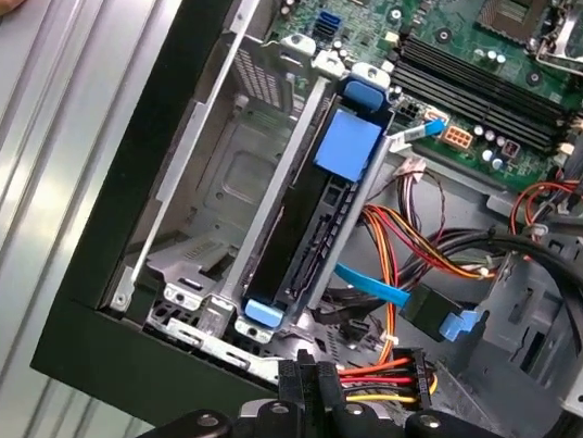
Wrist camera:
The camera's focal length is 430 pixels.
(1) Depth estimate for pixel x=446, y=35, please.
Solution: 32.5 cm
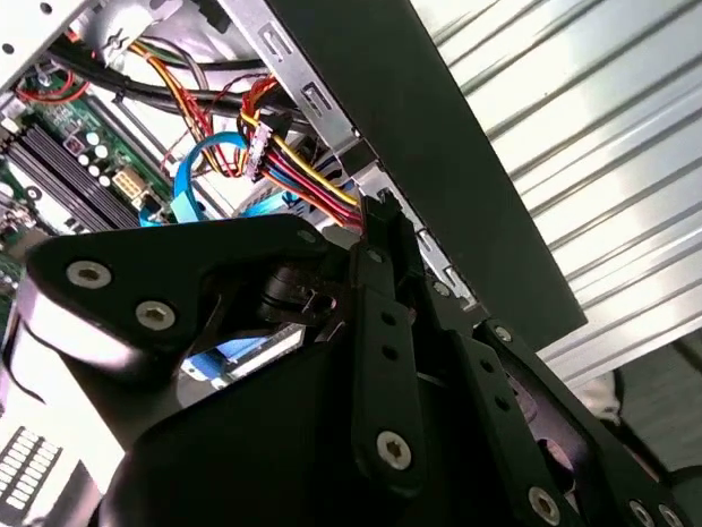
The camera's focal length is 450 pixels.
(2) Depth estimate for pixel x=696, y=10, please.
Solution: 30.3 cm
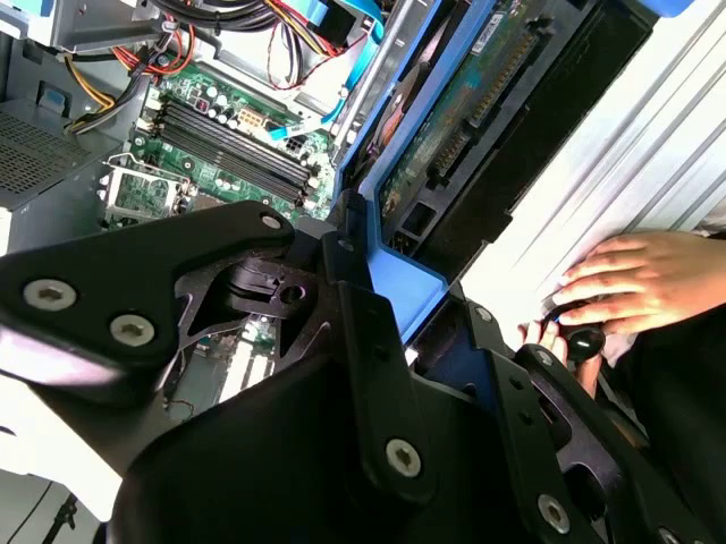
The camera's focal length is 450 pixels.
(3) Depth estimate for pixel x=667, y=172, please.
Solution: 41.7 cm
